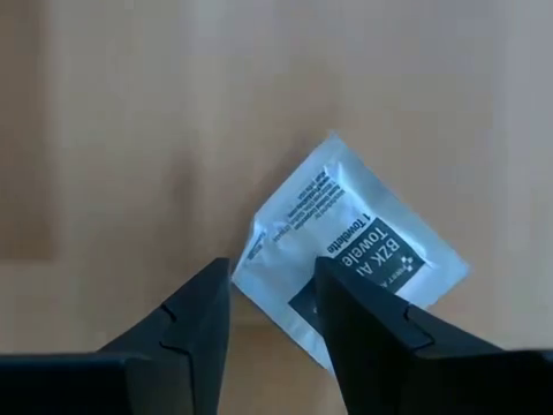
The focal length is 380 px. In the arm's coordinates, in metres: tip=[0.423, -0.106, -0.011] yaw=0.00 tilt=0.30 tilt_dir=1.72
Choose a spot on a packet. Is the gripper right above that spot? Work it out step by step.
Packet: pixel (333, 214)
Spot straight below the gripper: (278, 271)
Gap right in the picture ~ 0.014 m
Gap up in the picture ~ 0.018 m
Picture right, in the arm's axes = (cos(yaw), sin(yaw)) = (cos(0.00), sin(0.00)) = (1.000, 0.000)
Picture up, in the arm's axes = (-sin(yaw), cos(yaw)) = (0.000, 1.000)
Move = gap right * picture right + gap up * picture up = 0.014 * (1.000, 0.000) + 0.018 * (0.000, 1.000) = (0.014, 0.018) m
Goal = tip + move = (0.423, -0.106) + (0.014, 0.018) = (0.437, -0.088) m
Length of the move = sqrt(0.014**2 + 0.018**2) = 0.023 m
Lined up (within 0.02 m)? 0.023 >= 0.02, so no
